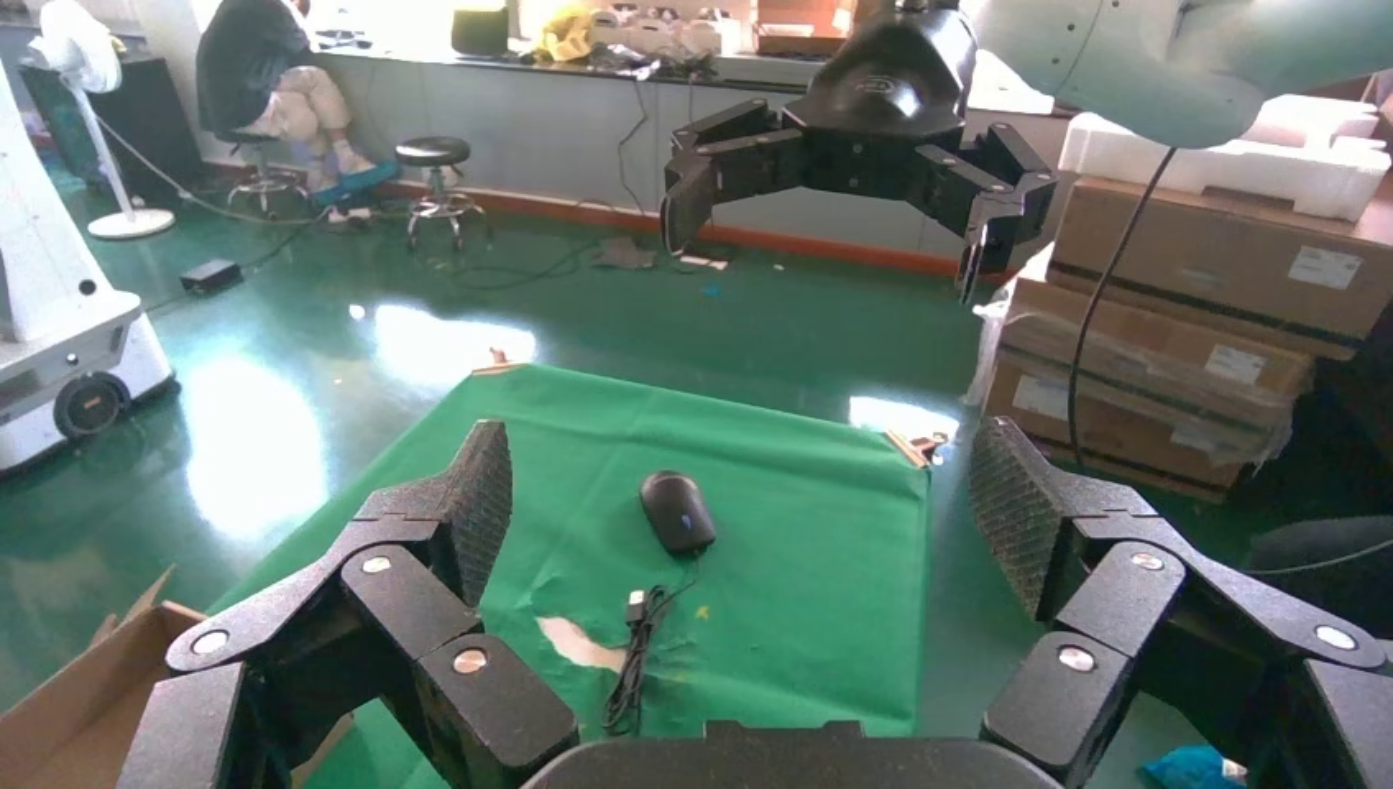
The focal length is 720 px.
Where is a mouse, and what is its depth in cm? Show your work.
Pixel: (677, 512)
Endpoints: (660, 472), (696, 555)
Span in the image = sqrt((696 - 660)**2 + (555 - 472)**2) = 90 px
Real span ~ 9.3 cm
Distance = focal length * real span / span in the image = 720 * 9.3 / 90 = 74.4 cm
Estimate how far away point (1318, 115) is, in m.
2.14
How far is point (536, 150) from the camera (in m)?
3.77
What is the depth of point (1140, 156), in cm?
183.0
